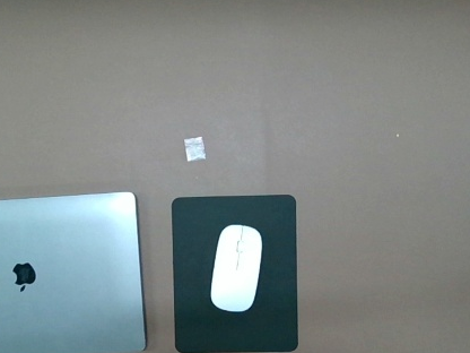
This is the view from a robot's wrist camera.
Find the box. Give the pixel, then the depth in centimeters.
box not found
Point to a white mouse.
(x=237, y=269)
